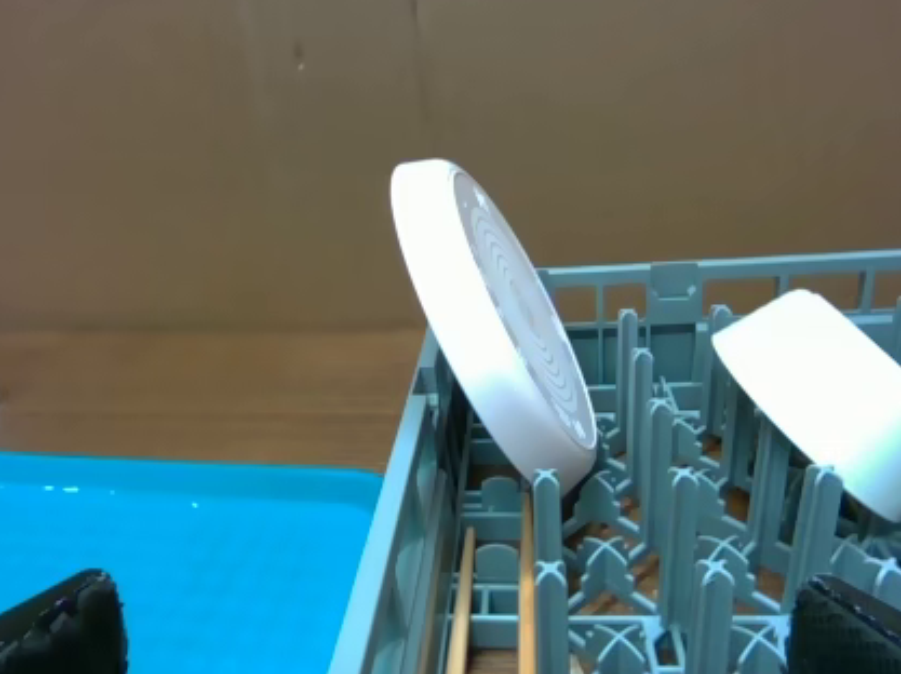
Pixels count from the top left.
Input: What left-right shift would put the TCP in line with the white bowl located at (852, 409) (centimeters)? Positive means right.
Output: 16.3
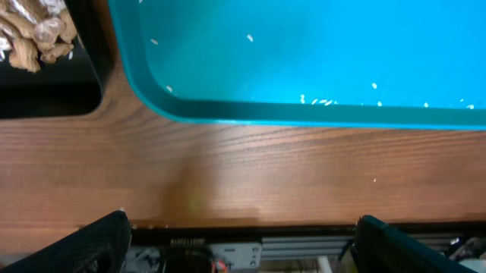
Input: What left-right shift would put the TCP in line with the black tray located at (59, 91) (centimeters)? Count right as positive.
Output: -15.3
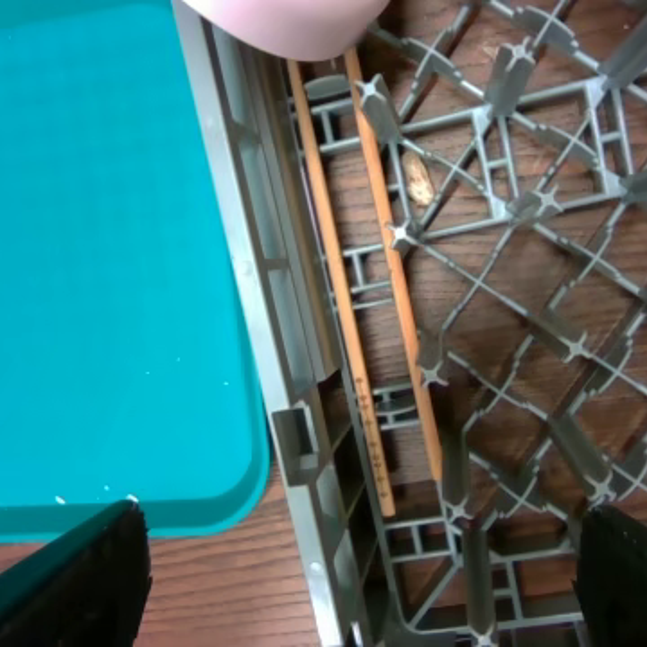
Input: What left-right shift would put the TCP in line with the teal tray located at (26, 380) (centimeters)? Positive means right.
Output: -19.8
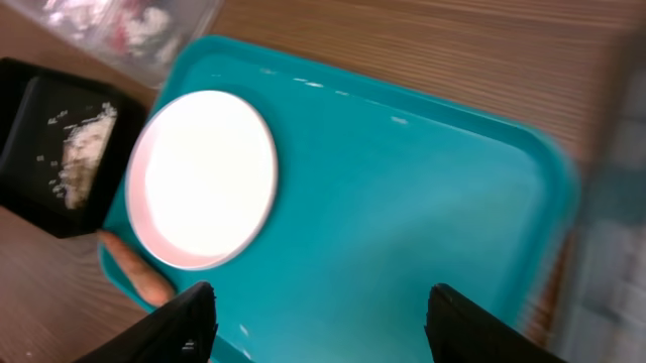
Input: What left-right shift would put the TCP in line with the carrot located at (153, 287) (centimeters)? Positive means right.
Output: -17.0
